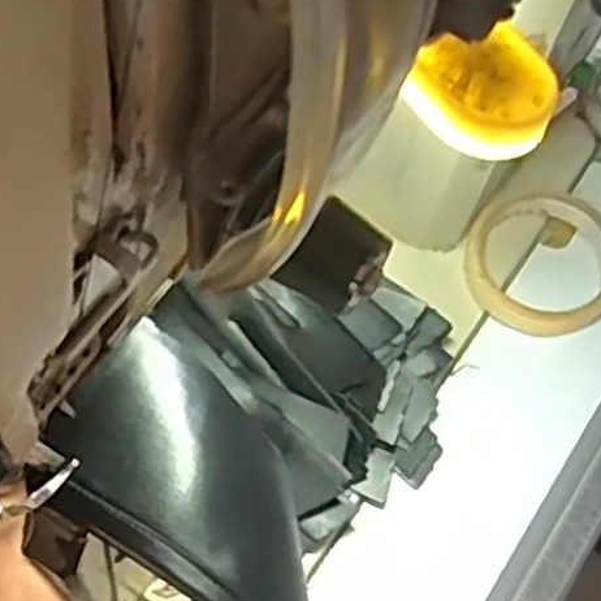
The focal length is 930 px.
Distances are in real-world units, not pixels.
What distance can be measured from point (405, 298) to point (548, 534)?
143mm

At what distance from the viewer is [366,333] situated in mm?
474

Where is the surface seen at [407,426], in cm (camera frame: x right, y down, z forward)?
(5.6, 6.7, 48.1)

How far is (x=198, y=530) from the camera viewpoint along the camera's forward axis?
281mm

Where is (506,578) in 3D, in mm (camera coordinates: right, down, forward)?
(104, 140, 448)

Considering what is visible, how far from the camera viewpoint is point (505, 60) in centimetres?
24.3

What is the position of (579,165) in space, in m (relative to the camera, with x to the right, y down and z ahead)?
(0.171, -0.080, 0.586)

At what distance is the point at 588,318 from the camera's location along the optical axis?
20.42 inches

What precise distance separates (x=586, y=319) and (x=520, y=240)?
66 millimetres

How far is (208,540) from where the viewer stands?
282 millimetres

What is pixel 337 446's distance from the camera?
459mm

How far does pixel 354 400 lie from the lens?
0.475m

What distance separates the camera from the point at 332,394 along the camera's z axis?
0.473 meters

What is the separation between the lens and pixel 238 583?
0.923ft
